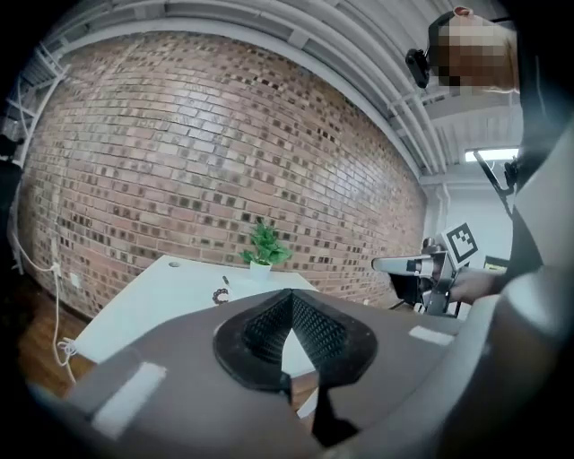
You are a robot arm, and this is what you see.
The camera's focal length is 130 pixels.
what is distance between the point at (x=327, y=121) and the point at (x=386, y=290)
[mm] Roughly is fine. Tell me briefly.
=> It comes to 2191 millimetres.
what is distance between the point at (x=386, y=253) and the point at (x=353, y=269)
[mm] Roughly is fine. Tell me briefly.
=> It comes to 629 millimetres.
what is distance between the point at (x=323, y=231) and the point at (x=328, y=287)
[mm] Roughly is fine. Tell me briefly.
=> It comes to 485 millimetres.
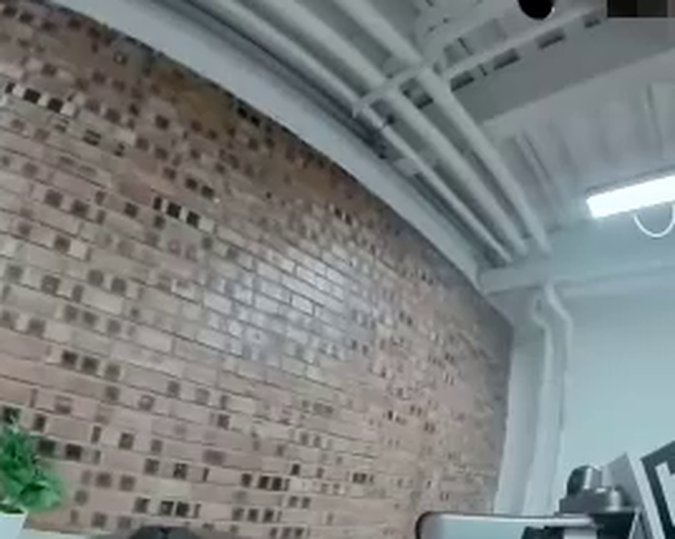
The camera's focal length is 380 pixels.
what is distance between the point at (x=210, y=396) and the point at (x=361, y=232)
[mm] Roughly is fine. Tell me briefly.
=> It comes to 1085 millimetres.
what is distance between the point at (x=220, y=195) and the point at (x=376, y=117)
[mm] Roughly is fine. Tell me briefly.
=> It comes to 840 millimetres.
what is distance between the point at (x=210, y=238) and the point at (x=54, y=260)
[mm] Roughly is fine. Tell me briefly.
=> It comes to 517 millimetres.
